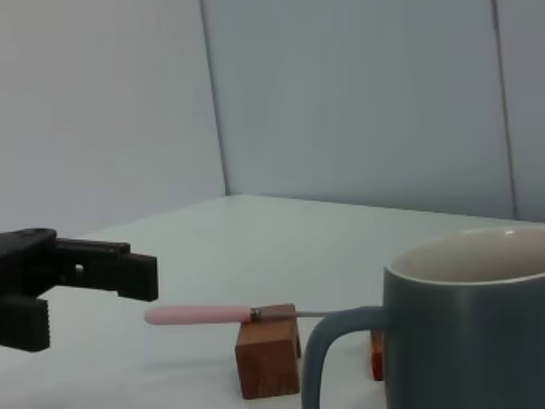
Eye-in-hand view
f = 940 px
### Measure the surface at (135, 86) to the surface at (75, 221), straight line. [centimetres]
15.5cm

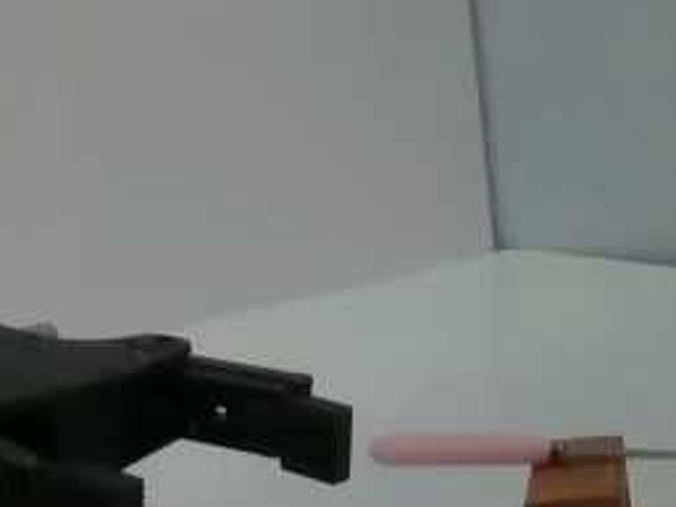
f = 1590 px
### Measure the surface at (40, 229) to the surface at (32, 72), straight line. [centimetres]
8.7cm

